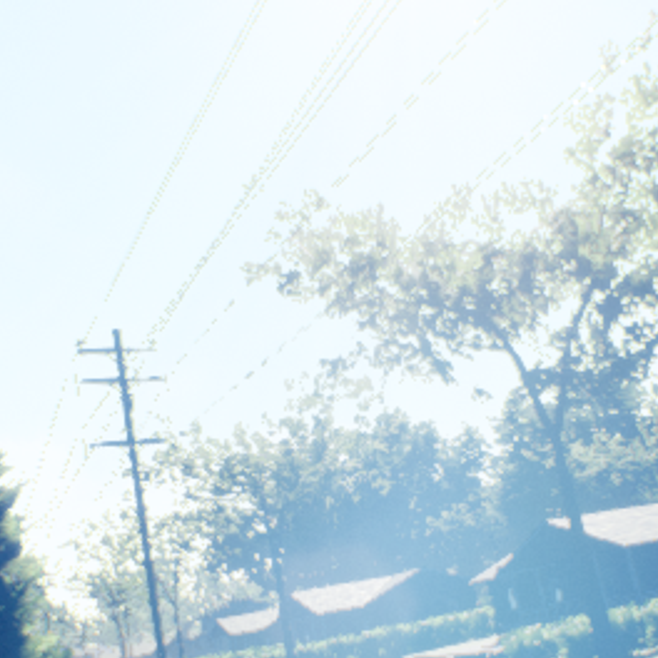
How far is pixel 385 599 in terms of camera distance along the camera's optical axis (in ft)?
216

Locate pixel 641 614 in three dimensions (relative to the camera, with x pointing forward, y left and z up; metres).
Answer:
(30.63, -12.81, -11.79)

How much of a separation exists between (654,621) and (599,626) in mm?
5346

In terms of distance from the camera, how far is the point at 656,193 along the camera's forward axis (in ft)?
93.9

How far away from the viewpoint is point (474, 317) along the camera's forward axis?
3328 cm

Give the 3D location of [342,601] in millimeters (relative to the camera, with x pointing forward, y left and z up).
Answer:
(65229, -1220, -23712)

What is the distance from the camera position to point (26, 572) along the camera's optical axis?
41.1m

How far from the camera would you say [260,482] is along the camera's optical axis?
207 ft

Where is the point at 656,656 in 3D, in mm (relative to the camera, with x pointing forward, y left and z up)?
(27280, -12071, -12145)

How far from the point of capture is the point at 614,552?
44.9 m

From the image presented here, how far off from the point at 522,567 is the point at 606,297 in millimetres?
22604

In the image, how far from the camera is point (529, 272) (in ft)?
107

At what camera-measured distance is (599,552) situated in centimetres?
4225

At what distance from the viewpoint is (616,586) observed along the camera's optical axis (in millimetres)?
44631
